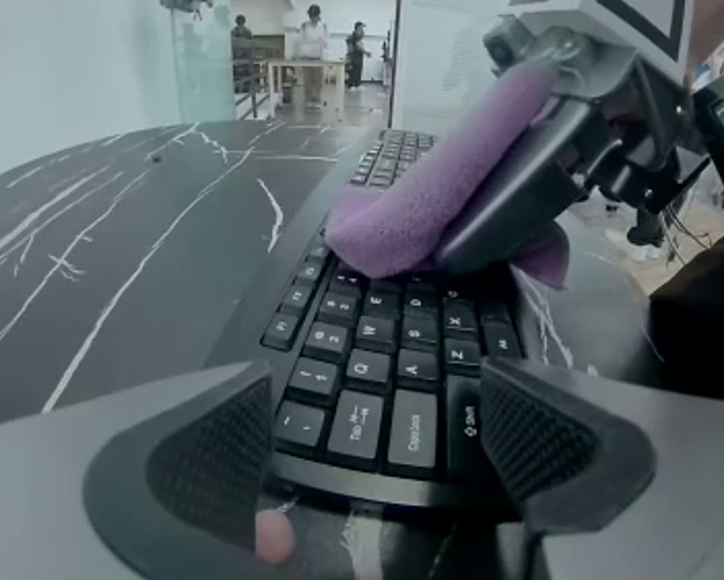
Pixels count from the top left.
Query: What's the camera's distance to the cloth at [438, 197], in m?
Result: About 0.130 metres
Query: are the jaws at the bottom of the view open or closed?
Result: They're open, with a wide gap between them.
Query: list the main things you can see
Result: keyboard, purple cloth, grippers, dark marbled table, people in background
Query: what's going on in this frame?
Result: A gripper holds a purple cloth against a black keyboard on a dark, white-veined table, with another gripper's jaws in the foreground and people in the background.
